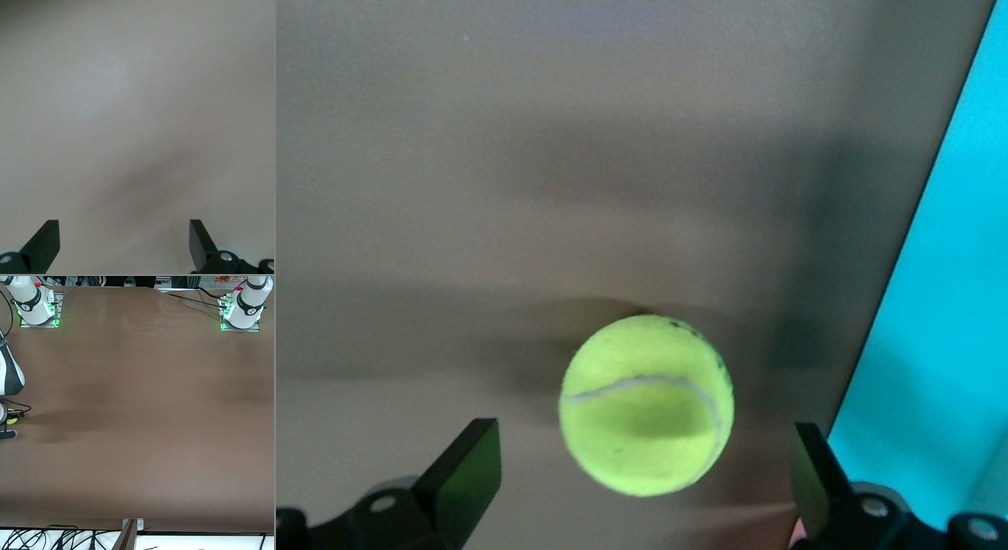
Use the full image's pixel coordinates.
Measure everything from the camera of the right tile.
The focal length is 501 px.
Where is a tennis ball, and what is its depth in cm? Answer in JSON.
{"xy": [647, 406], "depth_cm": 17.0}
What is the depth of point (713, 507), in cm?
27.2
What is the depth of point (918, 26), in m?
0.195
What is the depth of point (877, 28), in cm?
19.1
